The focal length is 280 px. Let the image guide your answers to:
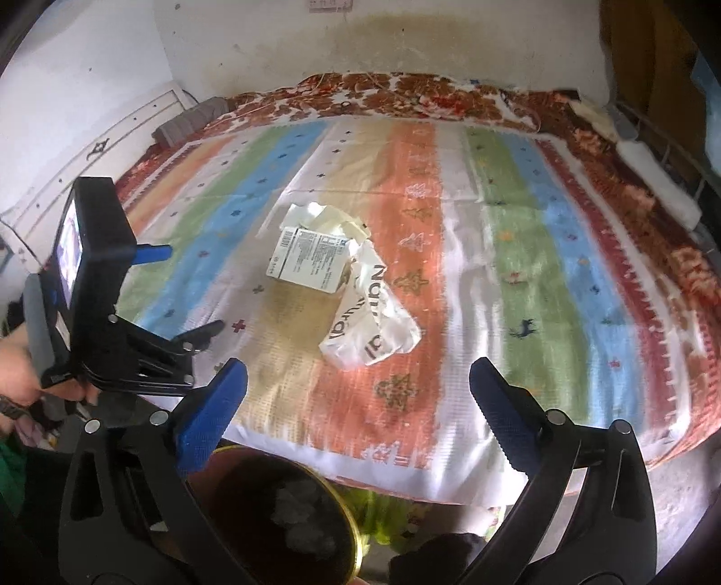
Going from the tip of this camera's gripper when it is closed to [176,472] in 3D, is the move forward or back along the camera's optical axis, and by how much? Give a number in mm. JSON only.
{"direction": "back", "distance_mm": 83}

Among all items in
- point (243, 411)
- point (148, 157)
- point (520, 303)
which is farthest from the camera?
point (148, 157)

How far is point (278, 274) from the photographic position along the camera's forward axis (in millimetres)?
333

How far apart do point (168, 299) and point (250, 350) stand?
0.196m

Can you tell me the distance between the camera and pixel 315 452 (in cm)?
23.7

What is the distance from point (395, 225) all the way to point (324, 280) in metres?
0.153

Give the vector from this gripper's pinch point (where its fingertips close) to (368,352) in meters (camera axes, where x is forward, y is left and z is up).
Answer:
(0.113, -0.008, -0.024)

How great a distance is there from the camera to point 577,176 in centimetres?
48.8

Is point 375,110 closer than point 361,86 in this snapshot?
Yes

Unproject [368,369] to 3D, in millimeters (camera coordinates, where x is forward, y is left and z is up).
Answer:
(269, -11, -85)

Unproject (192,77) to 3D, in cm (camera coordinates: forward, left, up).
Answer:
(97.6, 89.4, 112.1)

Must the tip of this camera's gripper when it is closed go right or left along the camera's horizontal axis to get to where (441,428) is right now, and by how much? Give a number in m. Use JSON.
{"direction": "right", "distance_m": 0.077}

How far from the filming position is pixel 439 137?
24.10 inches

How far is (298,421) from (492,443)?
0.193 m

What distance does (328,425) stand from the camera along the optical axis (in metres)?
0.239

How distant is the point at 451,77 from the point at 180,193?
106.0cm

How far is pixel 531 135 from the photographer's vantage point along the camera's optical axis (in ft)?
2.061

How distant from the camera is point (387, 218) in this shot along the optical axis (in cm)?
41.7

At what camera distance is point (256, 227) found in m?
0.441

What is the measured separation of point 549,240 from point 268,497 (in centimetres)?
68.6

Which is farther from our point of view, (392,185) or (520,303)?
(392,185)

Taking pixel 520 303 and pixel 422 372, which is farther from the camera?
pixel 520 303

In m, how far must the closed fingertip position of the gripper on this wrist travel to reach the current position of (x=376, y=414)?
0.142

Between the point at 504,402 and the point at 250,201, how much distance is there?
21.12 inches

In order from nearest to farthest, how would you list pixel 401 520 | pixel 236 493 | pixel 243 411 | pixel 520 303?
pixel 243 411
pixel 520 303
pixel 236 493
pixel 401 520

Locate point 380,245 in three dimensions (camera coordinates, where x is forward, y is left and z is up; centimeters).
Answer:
(38.1, -3.1, 5.3)

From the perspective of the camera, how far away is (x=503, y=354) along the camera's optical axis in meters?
0.264
